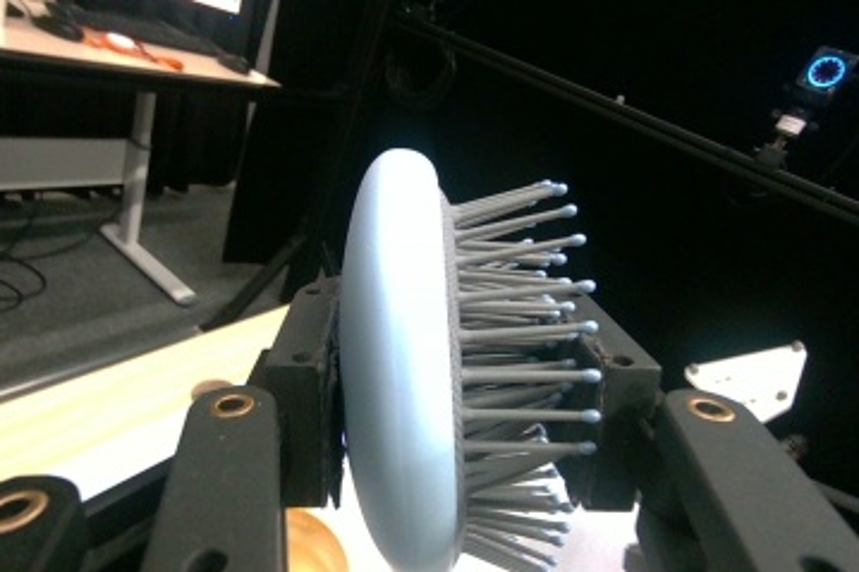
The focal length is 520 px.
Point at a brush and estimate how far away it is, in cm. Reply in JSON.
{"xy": [486, 293], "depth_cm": 9.3}
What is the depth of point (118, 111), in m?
1.62
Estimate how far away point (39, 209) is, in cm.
183.2
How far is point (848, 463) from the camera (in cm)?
108.5
